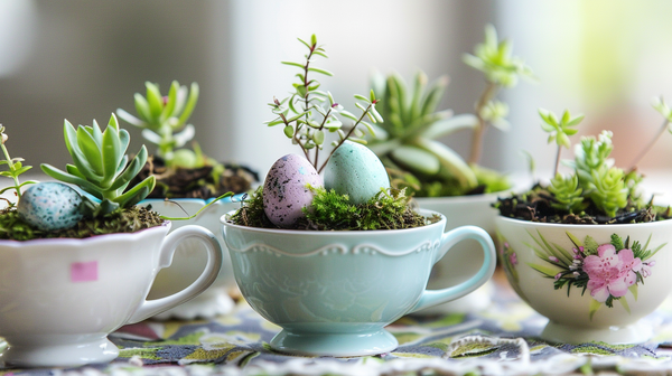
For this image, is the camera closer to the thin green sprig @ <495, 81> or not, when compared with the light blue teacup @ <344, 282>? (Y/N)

N

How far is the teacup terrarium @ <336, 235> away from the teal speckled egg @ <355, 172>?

about 1.4 inches

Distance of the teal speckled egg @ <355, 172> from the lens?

about 14.8 inches

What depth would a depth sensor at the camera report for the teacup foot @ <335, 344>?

about 14.9 inches

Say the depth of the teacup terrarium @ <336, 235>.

about 14.0 inches

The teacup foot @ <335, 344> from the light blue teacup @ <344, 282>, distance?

about 1.3 inches

